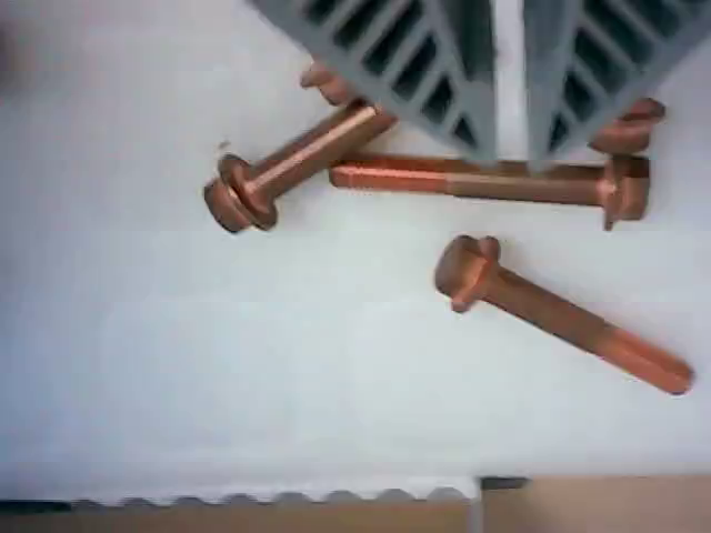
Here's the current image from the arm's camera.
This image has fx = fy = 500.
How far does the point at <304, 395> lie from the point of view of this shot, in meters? 0.208 m
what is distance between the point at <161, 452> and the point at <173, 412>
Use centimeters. 1.6 cm
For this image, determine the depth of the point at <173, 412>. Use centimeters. 20.8 cm
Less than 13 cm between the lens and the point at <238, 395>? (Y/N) N
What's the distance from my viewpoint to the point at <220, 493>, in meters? 0.201 m
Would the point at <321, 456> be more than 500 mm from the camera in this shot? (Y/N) N
